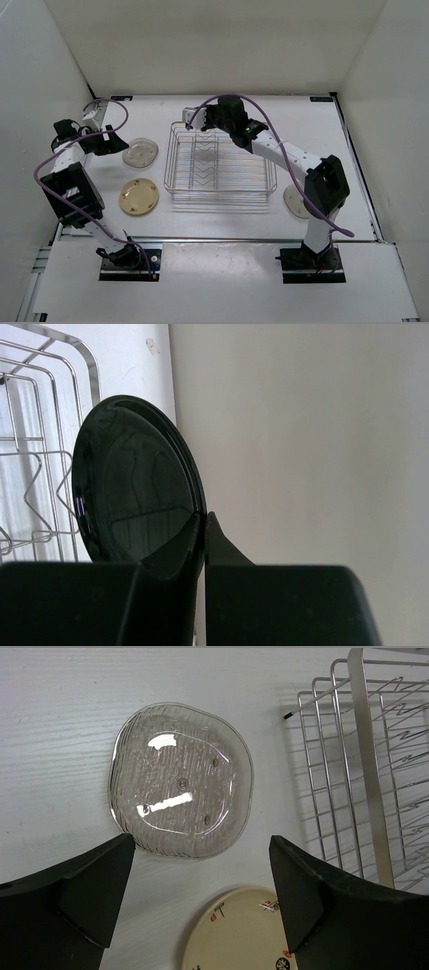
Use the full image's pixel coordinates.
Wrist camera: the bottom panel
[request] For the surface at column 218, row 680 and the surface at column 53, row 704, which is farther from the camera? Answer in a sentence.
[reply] Looking at the surface at column 218, row 680 and the surface at column 53, row 704, the one further back is the surface at column 218, row 680.
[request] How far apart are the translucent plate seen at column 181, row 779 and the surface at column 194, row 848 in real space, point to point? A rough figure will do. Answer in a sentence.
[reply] A string stretched from the translucent plate seen at column 181, row 779 to the surface at column 194, row 848 would measure 7 centimeters.
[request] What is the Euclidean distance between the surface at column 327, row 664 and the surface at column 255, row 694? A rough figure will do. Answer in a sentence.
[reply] The surface at column 255, row 694 lies at a distance from the surface at column 327, row 664 of about 15 centimeters.
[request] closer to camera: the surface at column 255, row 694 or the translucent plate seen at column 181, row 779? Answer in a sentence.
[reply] In the depth comparison of the surface at column 255, row 694 and the translucent plate seen at column 181, row 779, the closer one is the translucent plate seen at column 181, row 779.
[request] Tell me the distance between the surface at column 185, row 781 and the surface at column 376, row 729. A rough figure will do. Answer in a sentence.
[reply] As the crow flies, the surface at column 185, row 781 to the surface at column 376, row 729 is 35 centimeters.
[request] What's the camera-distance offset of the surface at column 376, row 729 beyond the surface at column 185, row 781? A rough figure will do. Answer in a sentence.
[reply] The depth of the surface at column 376, row 729 minus the depth of the surface at column 185, row 781 comes out to 15 centimeters.
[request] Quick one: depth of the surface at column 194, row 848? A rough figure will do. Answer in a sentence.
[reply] The surface at column 194, row 848 sits 26 centimeters from the camera.
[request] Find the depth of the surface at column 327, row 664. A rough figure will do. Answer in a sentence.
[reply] From the viewpoint of this photo, the surface at column 327, row 664 is 37 centimeters away.
